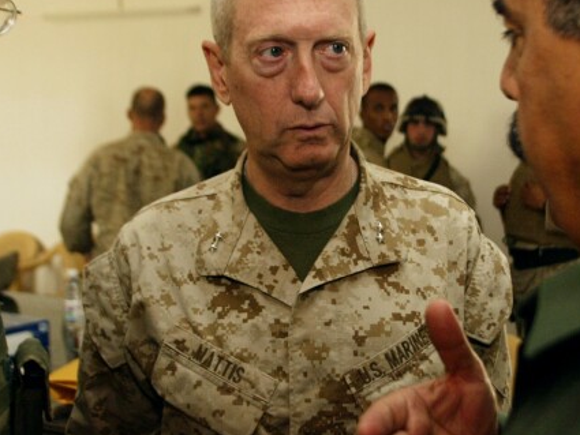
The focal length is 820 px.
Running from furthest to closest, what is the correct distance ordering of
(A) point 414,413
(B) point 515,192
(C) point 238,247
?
1. (B) point 515,192
2. (C) point 238,247
3. (A) point 414,413

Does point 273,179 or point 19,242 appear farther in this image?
point 19,242

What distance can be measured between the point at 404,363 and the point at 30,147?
789 cm

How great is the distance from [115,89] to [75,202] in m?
2.95

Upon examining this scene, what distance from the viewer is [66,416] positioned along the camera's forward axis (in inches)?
87.5

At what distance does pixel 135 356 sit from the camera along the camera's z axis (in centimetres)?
144

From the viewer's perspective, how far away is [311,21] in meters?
1.46

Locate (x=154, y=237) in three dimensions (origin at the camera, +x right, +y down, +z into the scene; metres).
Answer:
(-0.24, 0.04, 1.50)

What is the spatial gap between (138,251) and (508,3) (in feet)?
2.89

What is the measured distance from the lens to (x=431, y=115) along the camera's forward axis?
18.8ft

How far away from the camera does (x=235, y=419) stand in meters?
1.36

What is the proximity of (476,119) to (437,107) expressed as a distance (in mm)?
827

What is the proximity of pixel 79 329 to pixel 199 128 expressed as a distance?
3.80 m

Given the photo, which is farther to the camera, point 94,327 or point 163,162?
point 163,162

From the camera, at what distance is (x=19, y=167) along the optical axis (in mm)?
8774

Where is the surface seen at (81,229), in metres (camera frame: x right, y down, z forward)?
(-1.35, 0.08, 5.44)

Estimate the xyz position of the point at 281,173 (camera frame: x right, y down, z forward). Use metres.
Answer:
(-0.01, -0.08, 1.49)

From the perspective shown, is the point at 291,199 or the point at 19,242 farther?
the point at 19,242

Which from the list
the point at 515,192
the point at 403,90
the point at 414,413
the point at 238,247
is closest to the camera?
the point at 414,413

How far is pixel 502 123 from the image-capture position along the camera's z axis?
251 inches

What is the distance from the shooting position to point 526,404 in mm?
785

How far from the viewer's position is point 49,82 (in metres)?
8.51

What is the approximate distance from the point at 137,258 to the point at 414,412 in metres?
0.65
